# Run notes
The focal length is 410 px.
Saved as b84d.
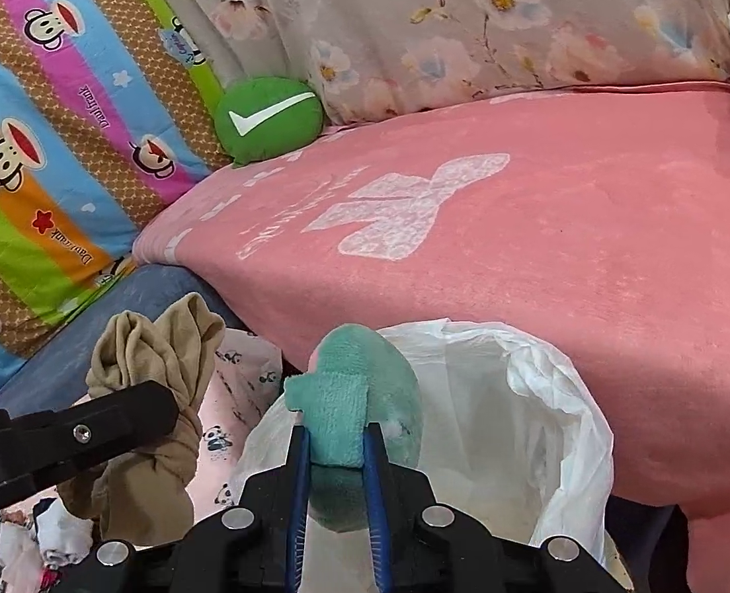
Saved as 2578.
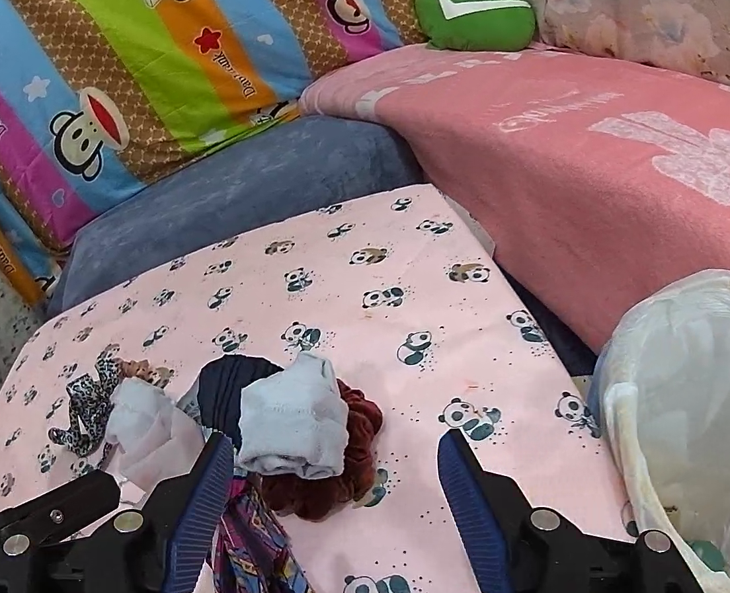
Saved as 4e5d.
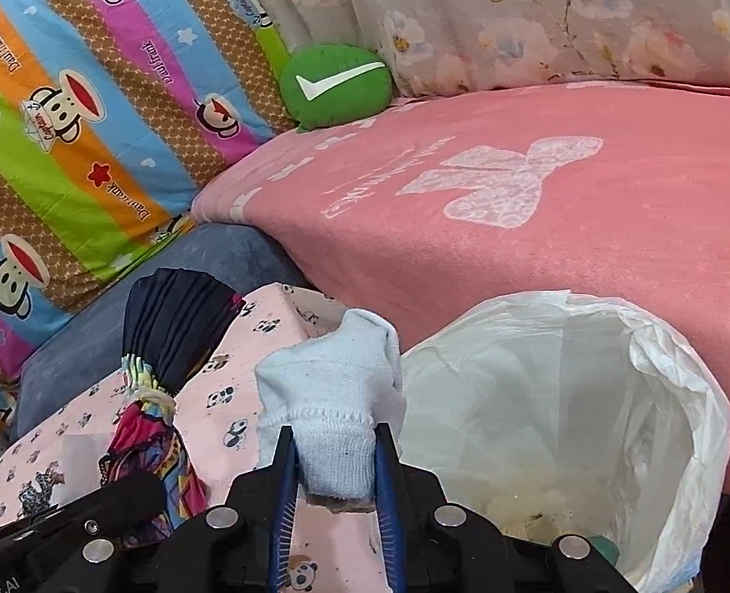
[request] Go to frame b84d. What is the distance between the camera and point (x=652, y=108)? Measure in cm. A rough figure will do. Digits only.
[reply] 50
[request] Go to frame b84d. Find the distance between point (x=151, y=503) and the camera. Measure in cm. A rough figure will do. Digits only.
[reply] 11
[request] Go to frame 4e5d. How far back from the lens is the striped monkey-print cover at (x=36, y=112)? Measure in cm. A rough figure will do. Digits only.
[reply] 71
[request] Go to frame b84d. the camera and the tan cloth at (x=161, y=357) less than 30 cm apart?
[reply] Yes
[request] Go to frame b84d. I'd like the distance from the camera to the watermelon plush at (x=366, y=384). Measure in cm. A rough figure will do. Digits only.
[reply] 13
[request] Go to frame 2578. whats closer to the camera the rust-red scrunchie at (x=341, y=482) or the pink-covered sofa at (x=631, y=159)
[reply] rust-red scrunchie
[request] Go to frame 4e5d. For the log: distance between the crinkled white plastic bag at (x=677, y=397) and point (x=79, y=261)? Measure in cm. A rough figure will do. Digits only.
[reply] 121
